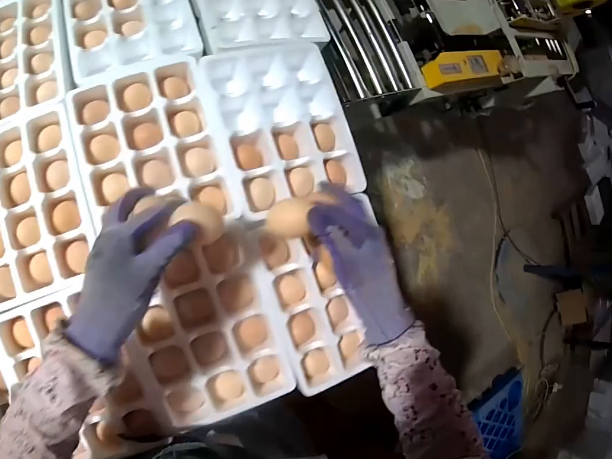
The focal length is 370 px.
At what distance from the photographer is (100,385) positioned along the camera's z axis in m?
0.23

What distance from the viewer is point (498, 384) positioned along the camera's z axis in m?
1.76

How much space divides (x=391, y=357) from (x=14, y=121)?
1.785 ft

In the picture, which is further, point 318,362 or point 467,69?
point 467,69

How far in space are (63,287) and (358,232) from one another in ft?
1.14

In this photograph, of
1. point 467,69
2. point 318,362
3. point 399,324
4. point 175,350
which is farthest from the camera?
point 467,69

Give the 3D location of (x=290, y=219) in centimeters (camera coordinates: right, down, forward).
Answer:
(-1.5, -1.0, 34.3)

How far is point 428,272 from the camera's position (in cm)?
158.5

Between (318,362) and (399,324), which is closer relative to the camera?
(399,324)

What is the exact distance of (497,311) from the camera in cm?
174.1

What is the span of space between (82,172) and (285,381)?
387 mm

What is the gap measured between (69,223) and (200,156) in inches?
7.61

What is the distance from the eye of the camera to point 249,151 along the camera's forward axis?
48.3 centimetres

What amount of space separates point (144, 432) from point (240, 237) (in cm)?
29.3

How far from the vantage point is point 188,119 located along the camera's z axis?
473mm

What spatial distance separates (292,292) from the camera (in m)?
0.50

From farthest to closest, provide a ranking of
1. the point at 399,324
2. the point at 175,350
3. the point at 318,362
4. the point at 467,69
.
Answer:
the point at 467,69 > the point at 318,362 > the point at 175,350 > the point at 399,324

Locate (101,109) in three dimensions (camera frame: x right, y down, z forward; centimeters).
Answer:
(-26.5, -17.0, 41.4)

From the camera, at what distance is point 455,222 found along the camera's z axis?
1.69m

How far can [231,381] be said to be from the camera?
45.3 cm

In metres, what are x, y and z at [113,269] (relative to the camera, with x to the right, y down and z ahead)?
(-0.148, 0.029, 0.253)

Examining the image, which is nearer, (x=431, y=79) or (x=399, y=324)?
(x=399, y=324)

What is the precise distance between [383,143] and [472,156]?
24.68 inches
